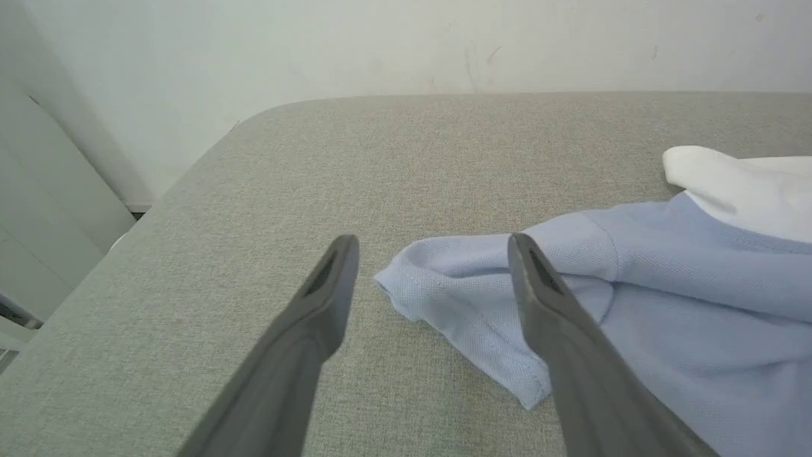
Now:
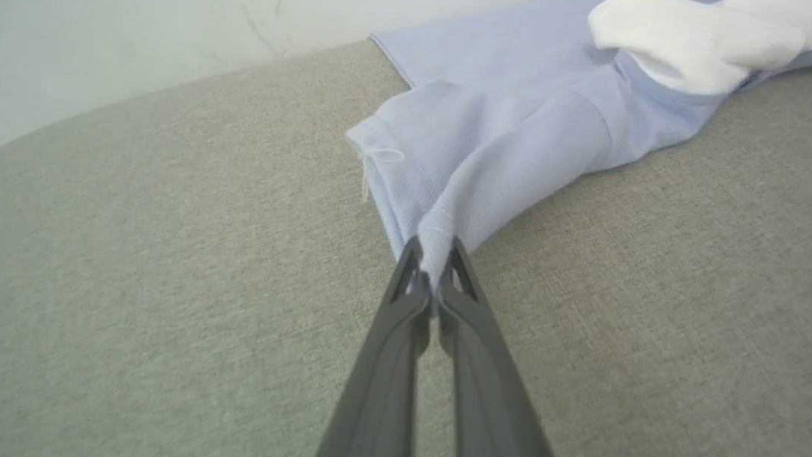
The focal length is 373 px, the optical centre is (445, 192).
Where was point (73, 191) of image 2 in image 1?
[319, 142]
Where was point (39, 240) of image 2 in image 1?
[294, 166]
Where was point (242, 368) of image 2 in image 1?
hidden
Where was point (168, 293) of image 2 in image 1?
[383, 215]
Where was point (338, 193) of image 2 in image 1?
[511, 182]
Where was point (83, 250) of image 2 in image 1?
[325, 178]
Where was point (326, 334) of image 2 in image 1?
hidden
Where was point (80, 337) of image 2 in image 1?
[321, 226]
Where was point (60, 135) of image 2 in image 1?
[308, 107]
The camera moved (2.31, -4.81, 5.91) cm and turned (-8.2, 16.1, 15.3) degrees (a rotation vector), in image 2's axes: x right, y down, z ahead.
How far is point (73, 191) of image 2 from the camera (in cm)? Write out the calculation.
In image 1: (319, 142)
Lens distortion: too large to triangulate
Depth by eye ≈ 24.3 cm
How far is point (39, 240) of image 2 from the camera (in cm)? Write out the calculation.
In image 1: (294, 166)
Lens distortion: too large to triangulate
Depth by eye ≈ 21.5 cm
